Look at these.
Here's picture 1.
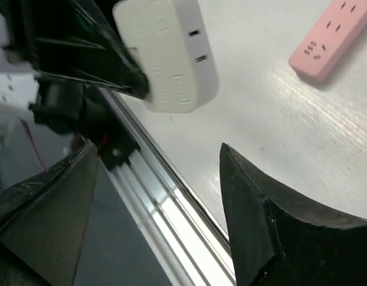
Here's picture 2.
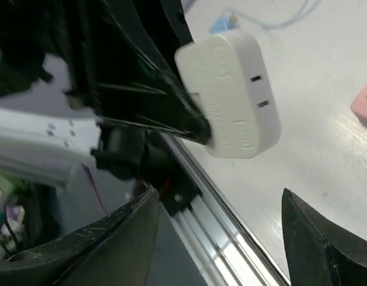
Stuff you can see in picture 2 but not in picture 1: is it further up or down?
Up.
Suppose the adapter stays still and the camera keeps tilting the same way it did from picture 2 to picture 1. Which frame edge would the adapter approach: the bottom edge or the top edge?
The top edge.
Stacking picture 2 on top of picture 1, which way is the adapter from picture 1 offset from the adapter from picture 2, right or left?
Left.
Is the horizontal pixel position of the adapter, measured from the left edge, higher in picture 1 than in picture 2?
No.
